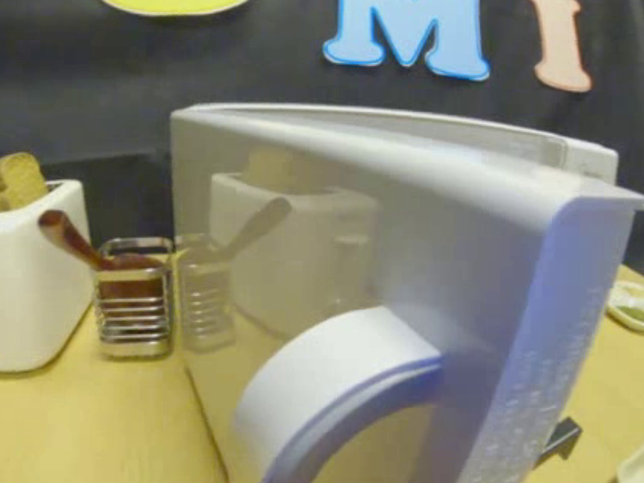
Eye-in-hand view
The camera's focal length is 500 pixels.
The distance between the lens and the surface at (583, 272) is 8.3 cm.
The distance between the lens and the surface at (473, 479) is 9.2 cm.
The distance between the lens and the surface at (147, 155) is 80.5 cm.
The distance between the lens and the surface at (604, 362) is 53.2 cm.
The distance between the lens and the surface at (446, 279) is 9.2 cm.
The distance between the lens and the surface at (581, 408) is 43.0 cm.
